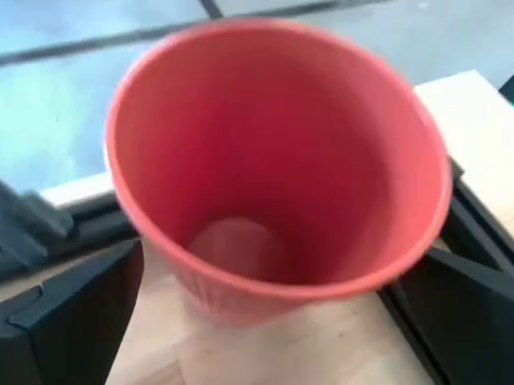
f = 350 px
Self-check: in my camera frame, up or down to aim at the red cup at 278,172?
=> Up.
By how much should the gripper move forward to bring its tips level with the red cup at 278,172?
=> 4.1 cm.
What's the left-right separation from the fingertips to the red cup at 278,172?
=> Right by 0.5 cm.
